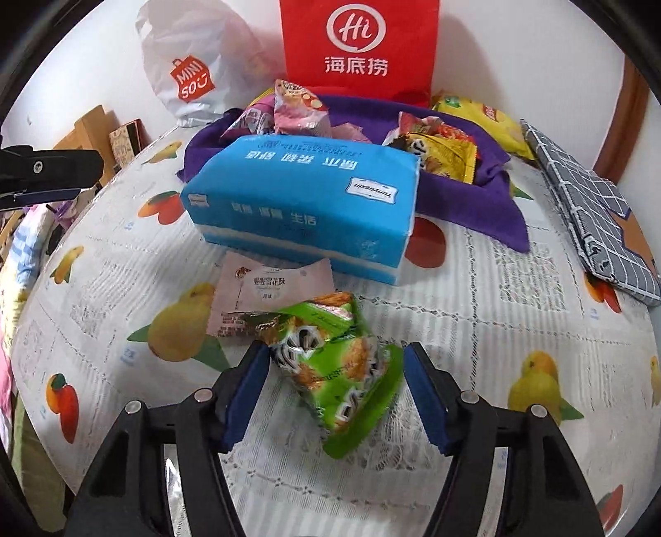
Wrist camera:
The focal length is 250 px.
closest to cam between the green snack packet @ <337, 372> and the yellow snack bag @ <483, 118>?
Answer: the green snack packet
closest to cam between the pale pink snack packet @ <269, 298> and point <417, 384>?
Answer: point <417, 384>
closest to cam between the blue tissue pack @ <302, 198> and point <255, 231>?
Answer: the blue tissue pack @ <302, 198>
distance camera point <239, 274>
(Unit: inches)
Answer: 5.8 inches
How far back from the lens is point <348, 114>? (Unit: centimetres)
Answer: 32.1 centimetres
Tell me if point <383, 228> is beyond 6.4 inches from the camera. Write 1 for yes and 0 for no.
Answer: 0
